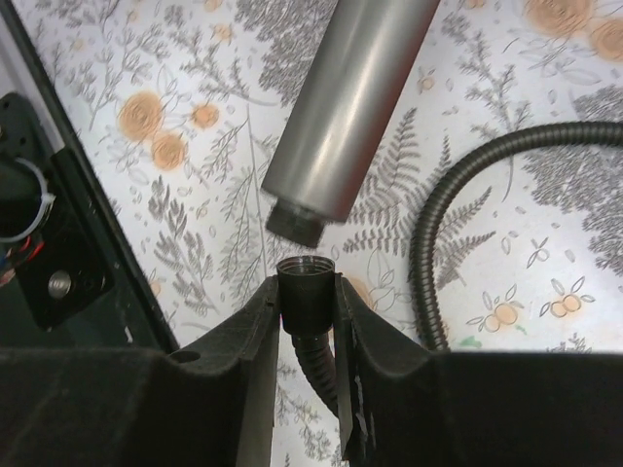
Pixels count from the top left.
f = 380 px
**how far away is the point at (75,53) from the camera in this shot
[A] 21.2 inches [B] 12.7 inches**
B

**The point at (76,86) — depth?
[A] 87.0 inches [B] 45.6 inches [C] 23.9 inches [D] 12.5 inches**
D

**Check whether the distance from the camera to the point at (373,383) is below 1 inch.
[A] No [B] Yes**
A

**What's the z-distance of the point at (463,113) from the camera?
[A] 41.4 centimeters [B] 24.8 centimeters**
B

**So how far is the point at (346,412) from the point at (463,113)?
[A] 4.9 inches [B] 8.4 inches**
B

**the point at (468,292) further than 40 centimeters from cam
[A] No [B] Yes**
A

